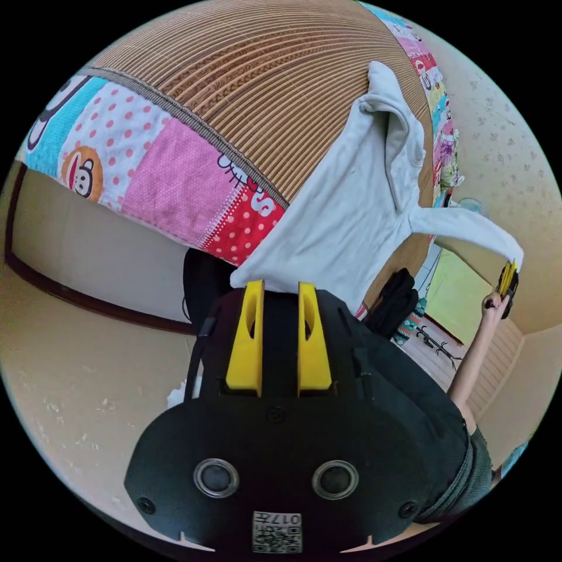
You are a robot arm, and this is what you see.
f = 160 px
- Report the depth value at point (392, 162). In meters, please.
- roughly 0.323 meters
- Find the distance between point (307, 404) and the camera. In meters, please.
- roughly 0.049 meters
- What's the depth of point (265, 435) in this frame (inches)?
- roughly 1.6 inches
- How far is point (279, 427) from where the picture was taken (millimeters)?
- roughly 43 millimeters
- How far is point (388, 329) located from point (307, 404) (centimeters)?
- roughly 122.1 centimeters
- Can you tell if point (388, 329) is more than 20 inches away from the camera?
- yes
